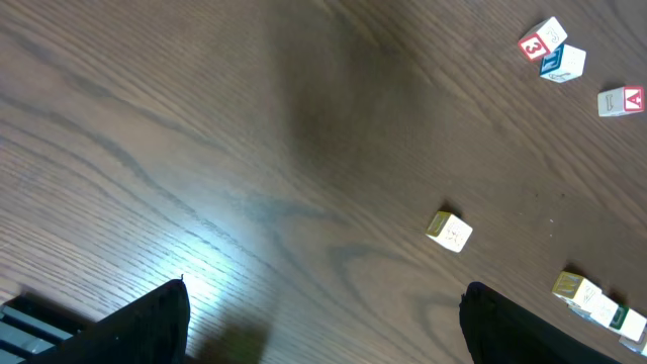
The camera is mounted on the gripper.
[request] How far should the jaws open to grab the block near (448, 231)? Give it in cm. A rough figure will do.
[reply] 4 cm.
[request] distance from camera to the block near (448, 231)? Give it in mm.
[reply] 340 mm.
